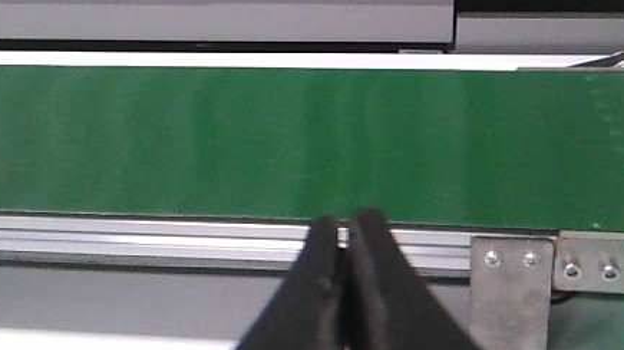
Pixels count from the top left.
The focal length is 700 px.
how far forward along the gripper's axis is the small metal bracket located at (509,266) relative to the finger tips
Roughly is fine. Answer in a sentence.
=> The approach-axis offset between the TCP and the small metal bracket located at (509,266) is 15 centimeters.
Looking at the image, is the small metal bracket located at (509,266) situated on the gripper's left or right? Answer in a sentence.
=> Aligning the TCP with the small metal bracket located at (509,266) requires a shift to the right.
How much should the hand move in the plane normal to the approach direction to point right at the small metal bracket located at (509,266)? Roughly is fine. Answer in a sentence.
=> Move the gripper 7 centimeters to the right and 11 centimeters down.
